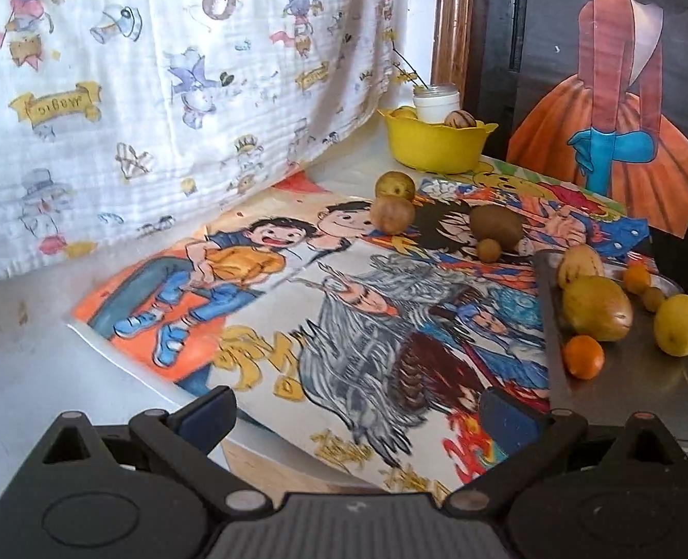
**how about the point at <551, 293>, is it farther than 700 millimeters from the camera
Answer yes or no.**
No.

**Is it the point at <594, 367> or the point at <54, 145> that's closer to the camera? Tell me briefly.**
The point at <54, 145>, by the look of it.

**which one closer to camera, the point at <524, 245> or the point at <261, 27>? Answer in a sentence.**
The point at <261, 27> is closer.

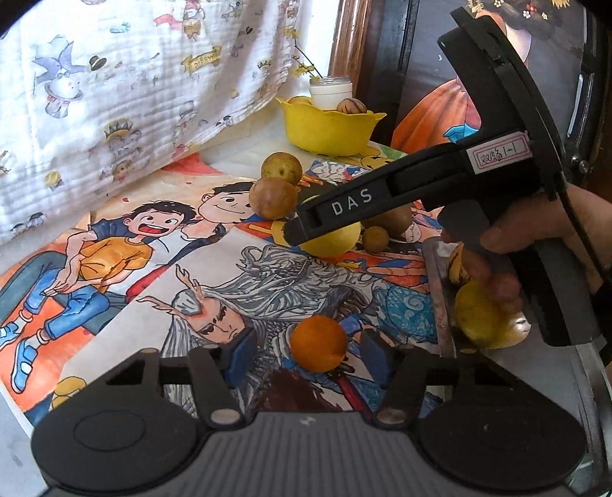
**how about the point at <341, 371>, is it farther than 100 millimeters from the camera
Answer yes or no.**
Yes.

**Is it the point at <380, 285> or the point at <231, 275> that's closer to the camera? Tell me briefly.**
The point at <231, 275>, by the look of it.

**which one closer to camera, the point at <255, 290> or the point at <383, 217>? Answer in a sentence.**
The point at <255, 290> is closer.

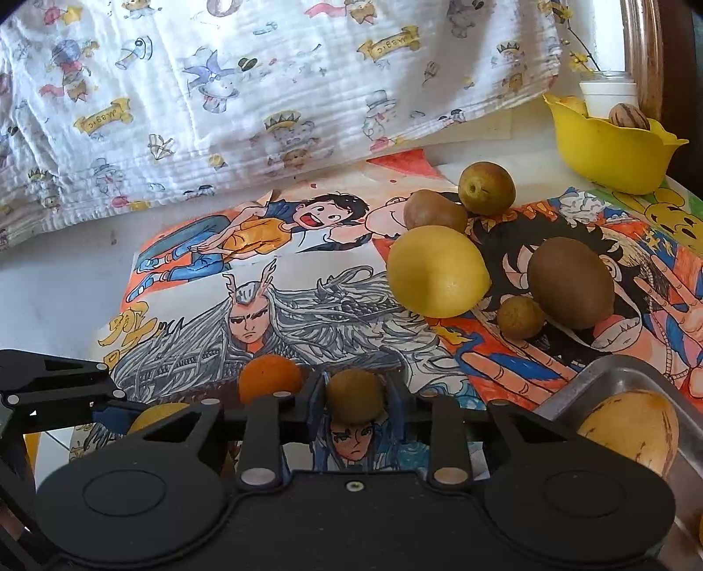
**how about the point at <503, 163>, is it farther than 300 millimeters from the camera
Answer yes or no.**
Yes.

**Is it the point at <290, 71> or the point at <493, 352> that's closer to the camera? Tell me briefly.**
The point at <493, 352>, by the look of it.

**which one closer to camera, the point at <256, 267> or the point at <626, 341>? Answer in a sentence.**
The point at <626, 341> is closer.

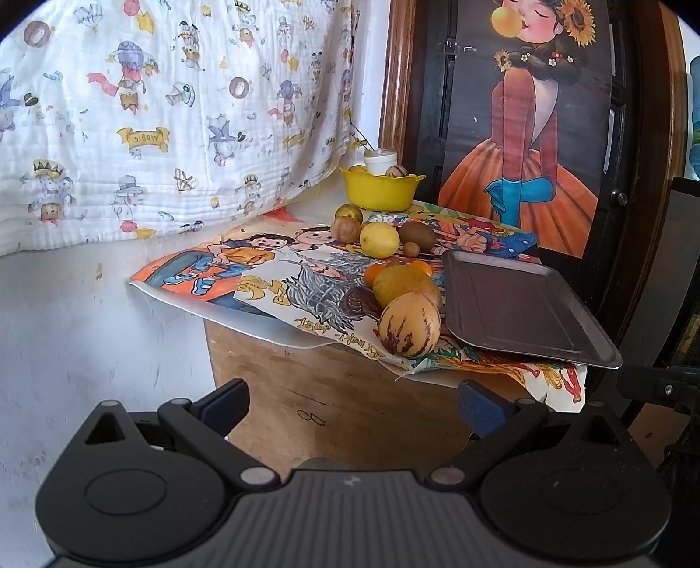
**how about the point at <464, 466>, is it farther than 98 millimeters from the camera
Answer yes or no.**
No.

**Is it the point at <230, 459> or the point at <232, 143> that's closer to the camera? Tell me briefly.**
The point at <230, 459>, by the look of it.

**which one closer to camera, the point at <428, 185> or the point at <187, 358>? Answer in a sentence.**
The point at <187, 358> is closer.

